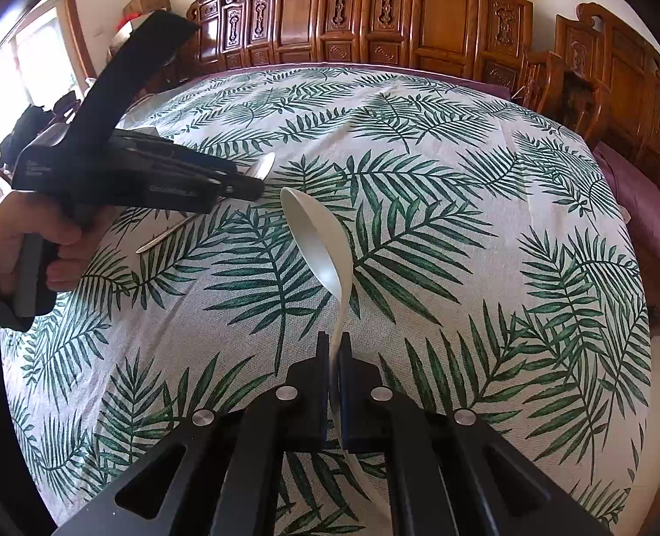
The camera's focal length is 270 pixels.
I'm wondering how far the point at column 167, row 266 is from the metal spoon at pixel column 263, row 168. Measure in millimeters.
Answer: 109 mm
Can you tell how far the white plastic spoon at pixel column 318, row 238 is from the camera? Measure in millimeters.
Answer: 133 mm
What's nearer the camera in this picture, the metal spoon at pixel column 263, row 168 or the point at column 333, row 294?
Answer: the point at column 333, row 294
whats closer to the camera the point at column 440, row 335 or the point at column 302, row 147
Answer: the point at column 440, row 335
whats closer to the camera the point at column 166, row 409 or the point at column 167, row 266
Answer: the point at column 166, row 409
